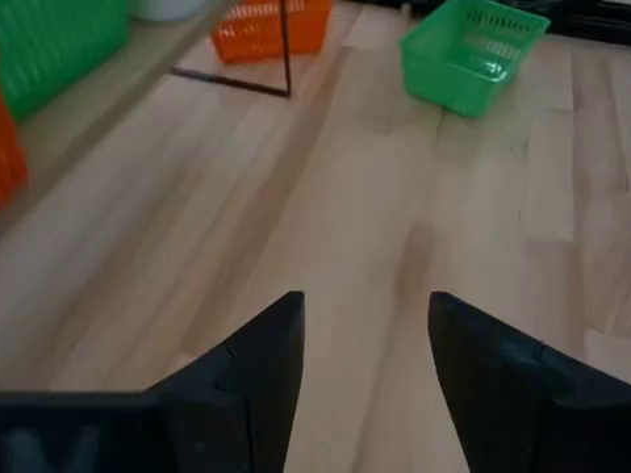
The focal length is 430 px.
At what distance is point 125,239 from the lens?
14.41 inches

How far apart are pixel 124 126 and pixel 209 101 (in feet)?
0.308

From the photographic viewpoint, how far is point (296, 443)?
0.876ft

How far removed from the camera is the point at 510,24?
1.630 feet

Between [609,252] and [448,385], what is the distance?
339 mm

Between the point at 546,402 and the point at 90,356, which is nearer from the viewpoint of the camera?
the point at 546,402

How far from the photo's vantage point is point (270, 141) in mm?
439

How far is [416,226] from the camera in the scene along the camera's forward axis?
36.9 cm

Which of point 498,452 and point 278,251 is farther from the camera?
point 278,251

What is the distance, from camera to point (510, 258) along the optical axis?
0.347 metres

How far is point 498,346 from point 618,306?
0.321 m

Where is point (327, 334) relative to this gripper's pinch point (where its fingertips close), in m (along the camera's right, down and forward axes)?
(-0.006, 0.051, 0.202)

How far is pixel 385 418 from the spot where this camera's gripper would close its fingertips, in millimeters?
196

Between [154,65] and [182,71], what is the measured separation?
0.281 meters

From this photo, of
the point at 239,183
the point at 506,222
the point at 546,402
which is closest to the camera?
the point at 546,402

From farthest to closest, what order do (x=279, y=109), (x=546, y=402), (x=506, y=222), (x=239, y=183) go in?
(x=279, y=109) > (x=239, y=183) > (x=506, y=222) > (x=546, y=402)

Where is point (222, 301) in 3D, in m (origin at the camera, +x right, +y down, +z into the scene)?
(-0.071, 0.050, 0.329)

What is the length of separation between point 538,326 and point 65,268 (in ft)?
1.225

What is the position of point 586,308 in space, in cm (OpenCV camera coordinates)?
(21.1, 5.6, 31.8)

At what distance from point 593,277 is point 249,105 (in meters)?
0.376

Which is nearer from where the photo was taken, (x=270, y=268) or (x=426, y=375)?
(x=426, y=375)

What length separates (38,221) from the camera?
380 mm

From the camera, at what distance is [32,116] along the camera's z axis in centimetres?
22.9

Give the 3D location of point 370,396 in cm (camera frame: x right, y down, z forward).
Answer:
(3.7, 10.7, 28.3)

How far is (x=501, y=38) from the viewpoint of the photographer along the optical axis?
0.509 meters

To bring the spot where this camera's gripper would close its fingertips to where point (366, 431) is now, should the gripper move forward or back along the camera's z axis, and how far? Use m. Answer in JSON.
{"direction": "forward", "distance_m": 0.161}

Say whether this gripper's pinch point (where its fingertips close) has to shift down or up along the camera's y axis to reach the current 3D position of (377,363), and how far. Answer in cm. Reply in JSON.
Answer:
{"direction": "down", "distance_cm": 6.9}
